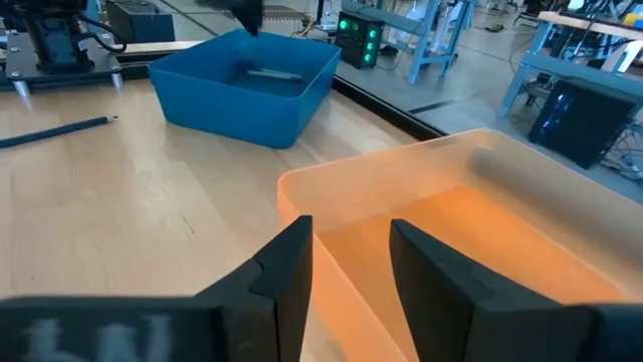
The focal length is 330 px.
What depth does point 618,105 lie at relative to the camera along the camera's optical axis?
2084 mm

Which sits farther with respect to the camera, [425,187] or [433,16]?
[433,16]

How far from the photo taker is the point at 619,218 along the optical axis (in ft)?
0.92

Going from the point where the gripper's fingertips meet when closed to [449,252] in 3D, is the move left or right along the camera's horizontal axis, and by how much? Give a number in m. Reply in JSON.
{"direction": "right", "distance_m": 0.020}

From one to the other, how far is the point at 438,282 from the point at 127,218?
0.914ft

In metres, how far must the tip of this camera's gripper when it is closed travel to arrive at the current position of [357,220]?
0.20

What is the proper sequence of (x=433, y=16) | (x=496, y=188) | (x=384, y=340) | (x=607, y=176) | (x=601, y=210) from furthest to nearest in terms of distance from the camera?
(x=433, y=16) → (x=607, y=176) → (x=496, y=188) → (x=601, y=210) → (x=384, y=340)

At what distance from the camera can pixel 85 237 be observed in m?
0.25

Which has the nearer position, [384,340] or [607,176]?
[384,340]

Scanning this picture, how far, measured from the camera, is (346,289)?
0.587 ft

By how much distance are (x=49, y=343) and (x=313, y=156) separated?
1.169 ft

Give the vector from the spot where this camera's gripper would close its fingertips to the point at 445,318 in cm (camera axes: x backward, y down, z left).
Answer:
(4.2, 1.1, -1.6)

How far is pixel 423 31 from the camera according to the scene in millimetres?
3026

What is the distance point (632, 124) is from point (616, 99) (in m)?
0.35

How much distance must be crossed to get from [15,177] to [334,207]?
294 mm

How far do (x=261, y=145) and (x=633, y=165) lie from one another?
9.721ft

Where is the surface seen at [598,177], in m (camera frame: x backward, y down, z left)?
(-2.207, -0.008, -1.919)

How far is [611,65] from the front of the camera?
2.31 m

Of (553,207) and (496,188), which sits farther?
(496,188)

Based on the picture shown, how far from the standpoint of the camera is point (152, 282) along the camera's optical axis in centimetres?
22.8

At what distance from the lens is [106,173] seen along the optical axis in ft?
1.04

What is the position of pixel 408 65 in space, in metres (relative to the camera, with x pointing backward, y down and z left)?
(-3.530, -1.232, -0.968)

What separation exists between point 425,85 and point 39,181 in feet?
10.92

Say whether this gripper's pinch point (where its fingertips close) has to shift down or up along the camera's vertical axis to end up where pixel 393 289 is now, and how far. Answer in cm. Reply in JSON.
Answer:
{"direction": "down", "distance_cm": 6.6}

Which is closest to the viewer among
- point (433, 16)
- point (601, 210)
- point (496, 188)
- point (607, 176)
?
point (601, 210)

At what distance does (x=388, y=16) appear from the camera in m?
3.20

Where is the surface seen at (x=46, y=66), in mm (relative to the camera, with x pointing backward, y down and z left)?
(-437, -152, 373)
